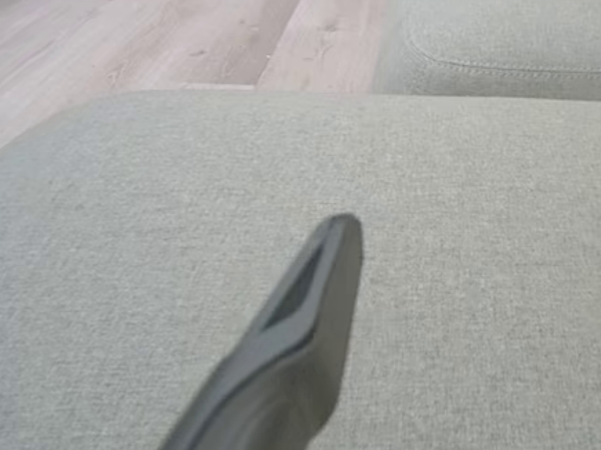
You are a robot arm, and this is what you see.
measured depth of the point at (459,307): 28.3 cm
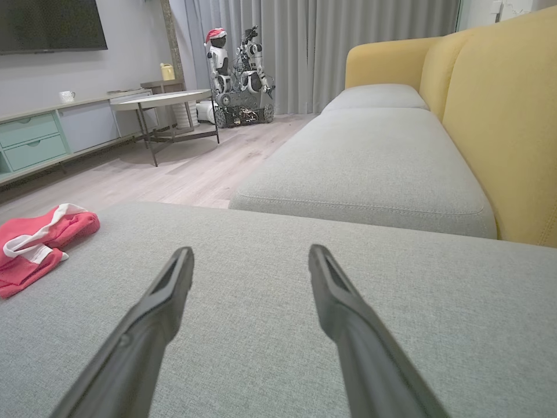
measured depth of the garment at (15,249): 34.1 cm
